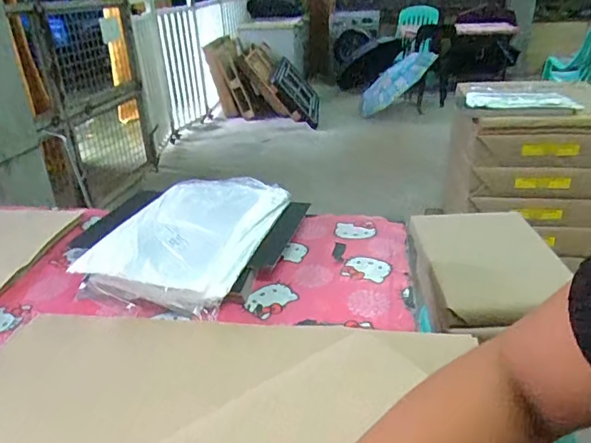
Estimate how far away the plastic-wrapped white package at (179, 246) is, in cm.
87.3
